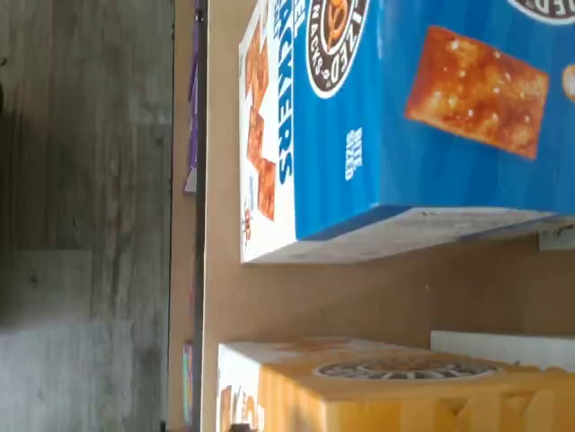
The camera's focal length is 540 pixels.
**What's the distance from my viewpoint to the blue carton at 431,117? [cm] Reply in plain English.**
Along the camera's viewing axis, the blue carton at 431,117 is 12.9 centimeters out.

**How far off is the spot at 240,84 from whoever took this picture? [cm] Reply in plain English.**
From the lens, the spot at 240,84 is about 33.5 centimeters away.

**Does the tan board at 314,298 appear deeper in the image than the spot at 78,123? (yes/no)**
No.

